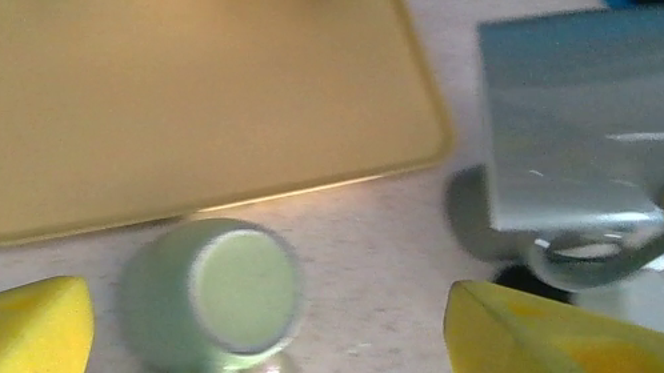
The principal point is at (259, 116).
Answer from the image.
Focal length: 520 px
from the fingertips to the upside-down green mug, what's the x, y, z offset in centimeters? axes are x right, y down, z forward.
[-1.8, 4.8, 13.3]
